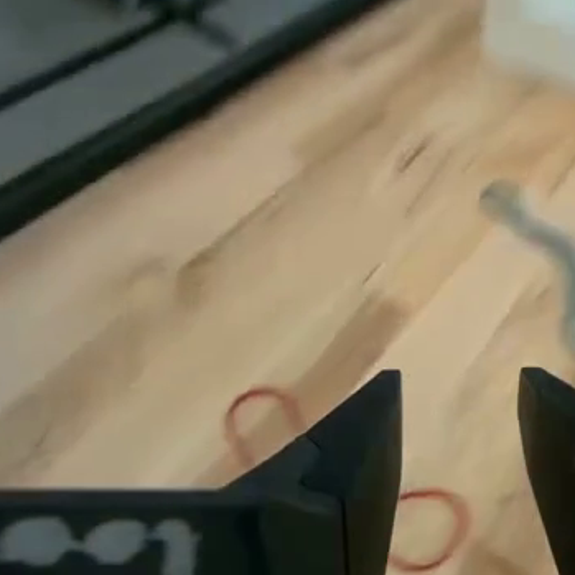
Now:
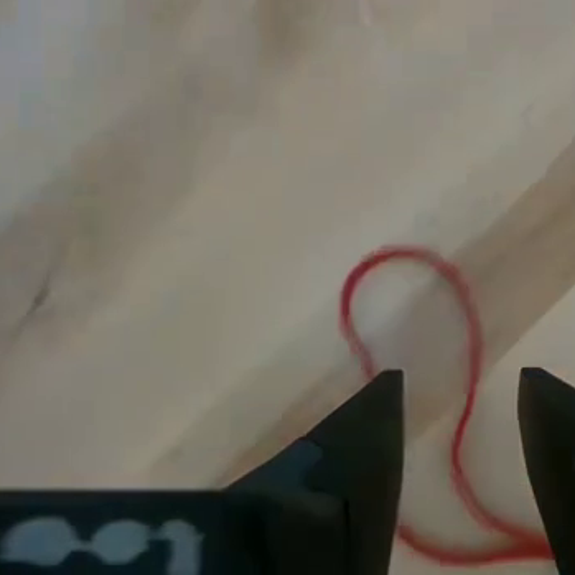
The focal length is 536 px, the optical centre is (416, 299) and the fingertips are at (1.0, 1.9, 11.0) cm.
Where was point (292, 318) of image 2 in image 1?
[198, 432]
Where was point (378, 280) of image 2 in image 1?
[248, 407]
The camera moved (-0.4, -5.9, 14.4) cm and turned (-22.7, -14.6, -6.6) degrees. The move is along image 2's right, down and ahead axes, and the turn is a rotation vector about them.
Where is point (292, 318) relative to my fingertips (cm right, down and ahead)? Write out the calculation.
Same point in image 1: (198, 432)
Lens distortion: small
With the camera's turn undone = (198, 432) rotated by (22.7, 14.6, 6.6) degrees = (347, 198)
Shift in y = 198 - 318 = -120 px
Pixels from centre = 198 - 299 = -101 px
Depth = (focal length * move down - pixels from centre * move ahead) / shift = (536 * (-5.9) - (-101) * 14.4) / (-120) = (-3162.4 - (-1454.4)) / (-120) = -1708 / (-120) = 14.2 cm
Right of the camera = (x - centre x) * depth / focal length = (292 - 416) * 14.2 / 536 = -3.3 cm
Down from the camera = (y - centre y) * depth / focal length = (318 - 299) * 14.2 / 536 = 0.5 cm
From the fingertips = (right, down, depth) - fingertips = (-3.3, 0.5, 14.2) - (1.0, 1.9, 11.0) = (-4.3, -1.4, 3.2) cm
Between the fingers? no
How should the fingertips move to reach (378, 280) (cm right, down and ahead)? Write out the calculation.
Same point in image 1: (248, 407)
Lens distortion: small
With the camera's turn undone = (248, 407) rotated by (22.7, 14.6, 6.6) degrees = (392, 180)
Shift in y = 180 - 280 = -100 px
Pixels from centre = 180 - 299 = -119 px
Depth = (focal length * move down - pixels from centre * move ahead) / shift = (536 * (-5.9) - (-119) * 14.4) / (-100) = (-3162.4 - (-1713.6)) / (-100) = -1448.8 / (-100) = 14.5 cm
Right of the camera = (x - centre x) * depth / focal length = (378 - 416) * 14.5 / 536 = -1.0 cm
Down from the camera = (y - centre y) * depth / focal length = (280 - 299) * 14.5 / 536 = -0.5 cm
From the fingertips = (right, down, depth) - fingertips = (-1.0, -0.5, 14.5) - (1.0, 1.9, 11.0) = (-2.0, -2.4, 3.5) cm
Between the fingers? no
